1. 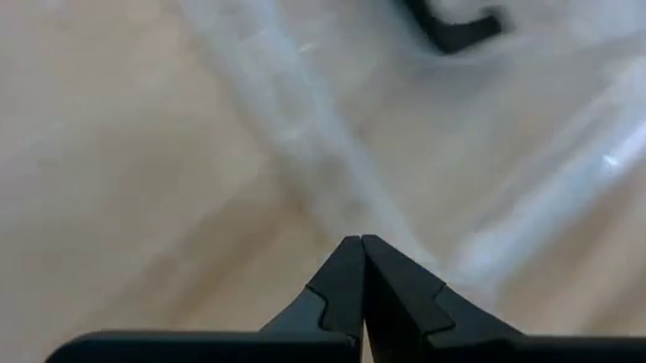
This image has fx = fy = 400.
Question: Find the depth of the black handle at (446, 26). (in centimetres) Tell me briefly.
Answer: 15.3 centimetres from the camera.

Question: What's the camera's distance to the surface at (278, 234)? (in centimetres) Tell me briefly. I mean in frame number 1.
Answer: 13.4 centimetres or so.

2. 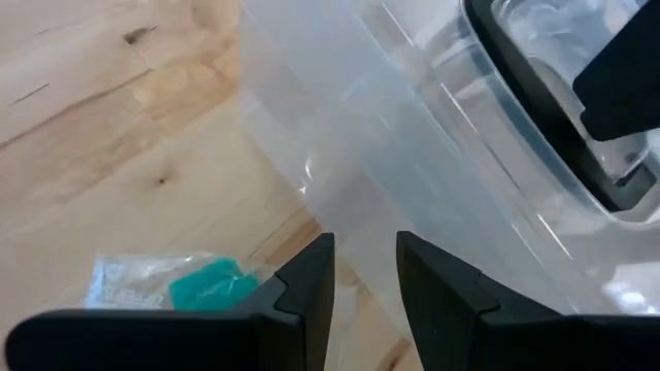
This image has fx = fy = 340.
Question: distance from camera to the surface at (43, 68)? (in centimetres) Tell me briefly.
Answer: Somewhere near 20.2 centimetres.

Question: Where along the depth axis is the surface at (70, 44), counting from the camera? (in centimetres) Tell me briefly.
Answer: Looks like 21.1 centimetres.

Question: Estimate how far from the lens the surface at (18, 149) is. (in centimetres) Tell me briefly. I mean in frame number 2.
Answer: It's 18.8 centimetres away.

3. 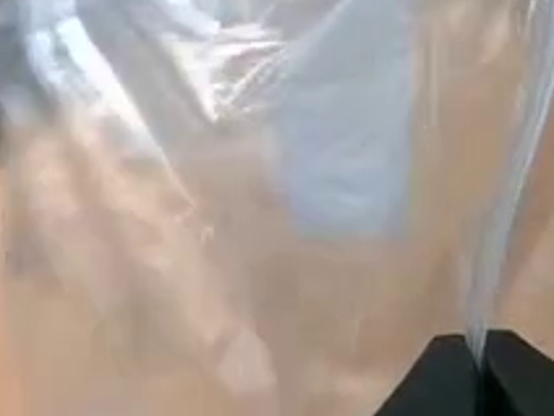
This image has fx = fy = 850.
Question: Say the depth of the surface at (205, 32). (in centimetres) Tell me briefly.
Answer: It's 44.9 centimetres away.

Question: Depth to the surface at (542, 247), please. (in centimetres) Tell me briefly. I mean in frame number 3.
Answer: The surface at (542, 247) sits about 46.4 centimetres away.

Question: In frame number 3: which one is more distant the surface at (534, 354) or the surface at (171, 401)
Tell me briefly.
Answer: I'd go with the surface at (171, 401).

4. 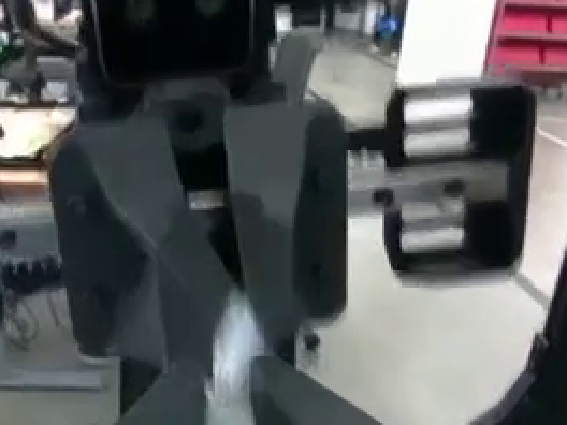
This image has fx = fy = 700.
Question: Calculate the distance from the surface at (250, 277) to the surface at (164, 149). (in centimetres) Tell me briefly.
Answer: ~4.5 centimetres

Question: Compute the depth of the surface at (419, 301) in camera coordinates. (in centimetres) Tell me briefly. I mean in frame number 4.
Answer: I'd estimate 321.6 centimetres.

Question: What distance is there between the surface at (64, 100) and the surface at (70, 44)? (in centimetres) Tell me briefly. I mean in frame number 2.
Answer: Somewhere around 3.9 centimetres.

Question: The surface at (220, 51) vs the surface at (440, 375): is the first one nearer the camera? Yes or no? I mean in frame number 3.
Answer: no

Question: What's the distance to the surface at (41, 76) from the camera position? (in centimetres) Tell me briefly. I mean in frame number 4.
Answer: 287.0 centimetres or so.

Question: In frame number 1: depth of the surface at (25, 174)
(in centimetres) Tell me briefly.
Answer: Around 10.7 centimetres.

